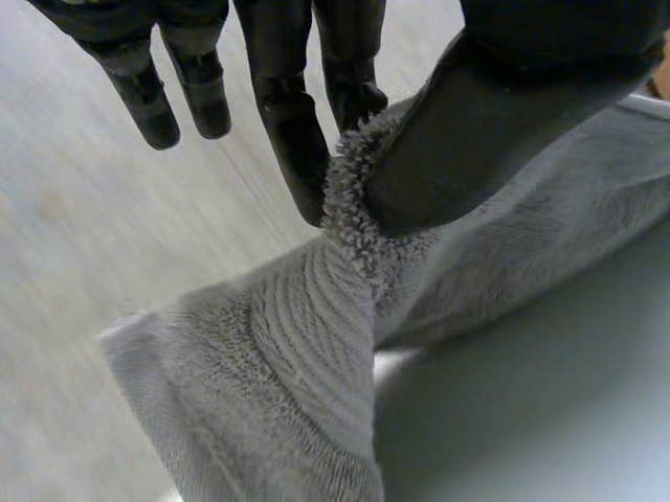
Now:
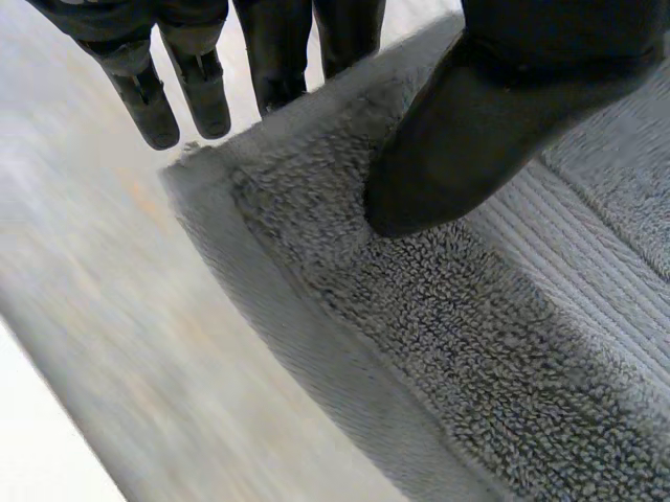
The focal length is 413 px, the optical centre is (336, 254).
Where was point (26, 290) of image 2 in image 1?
out of view
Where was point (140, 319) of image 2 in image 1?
out of view
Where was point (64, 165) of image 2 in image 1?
out of view
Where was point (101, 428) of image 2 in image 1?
out of view
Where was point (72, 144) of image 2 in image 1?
out of view
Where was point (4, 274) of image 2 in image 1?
out of view
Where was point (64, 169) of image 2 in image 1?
out of view
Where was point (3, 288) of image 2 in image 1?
out of view
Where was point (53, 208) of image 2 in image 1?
out of view
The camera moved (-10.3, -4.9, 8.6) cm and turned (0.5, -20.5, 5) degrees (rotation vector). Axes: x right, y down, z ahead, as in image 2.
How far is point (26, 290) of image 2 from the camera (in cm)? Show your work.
In image 1: out of view, so can't triangulate
Estimated depth: about 51.4 cm
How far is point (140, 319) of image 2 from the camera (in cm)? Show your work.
In image 1: out of view, so can't triangulate
Estimated depth: about 51.8 cm
